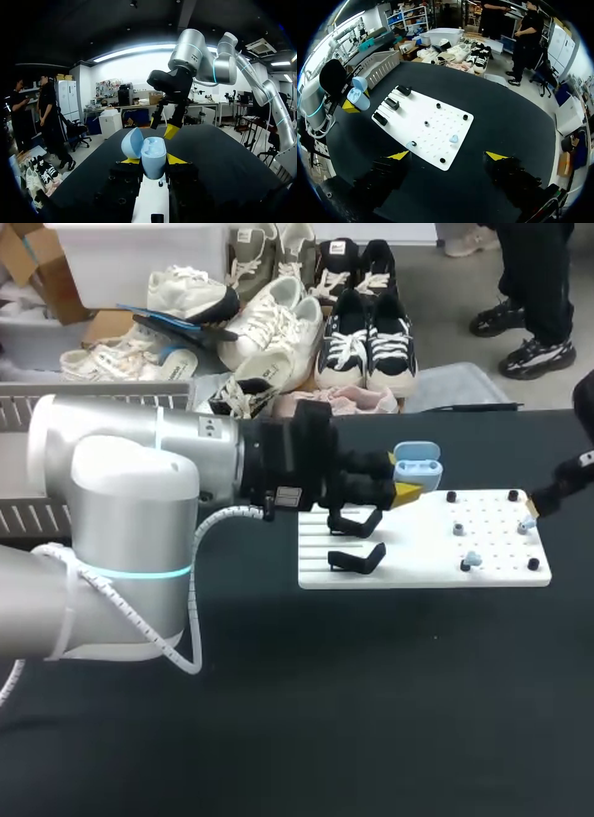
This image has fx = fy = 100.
**Along the viewing direction, how far away is the white board at pixel <413, 112> in cm?**
around 26.9 centimetres

**Measured from the camera, is point <482, 178> farther than point <494, 43>?**
nope

**Point <392, 103>: less than 60 centimetres from camera?**
yep

**what is distance between point <491, 144> and the white board at pixel <413, 112>
I need it in cm.**
around 22.9 centimetres

**What distance separates point <444, 187> from the camera in cm?**
around 18.2 centimetres

